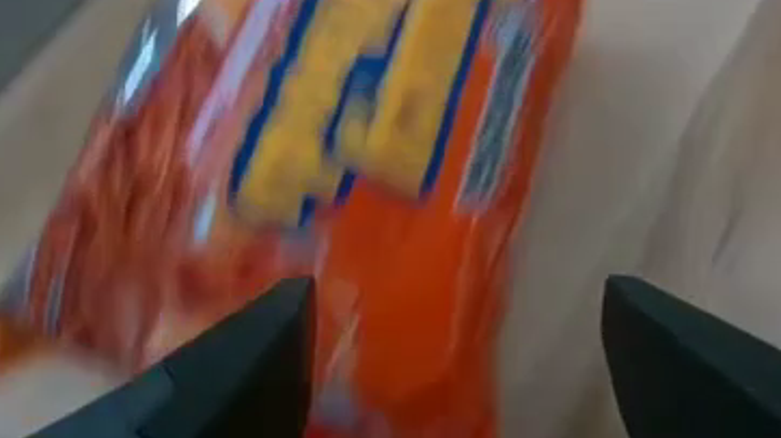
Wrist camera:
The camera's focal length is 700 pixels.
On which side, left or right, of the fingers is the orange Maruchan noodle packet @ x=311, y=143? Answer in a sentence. Aligning the TCP with the orange Maruchan noodle packet @ x=311, y=143 requires a shift to the left.
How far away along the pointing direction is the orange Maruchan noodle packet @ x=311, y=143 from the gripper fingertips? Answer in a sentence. In the gripper's forward direction, the gap from the tips to the orange Maruchan noodle packet @ x=311, y=143 measures 4.8 centimetres.
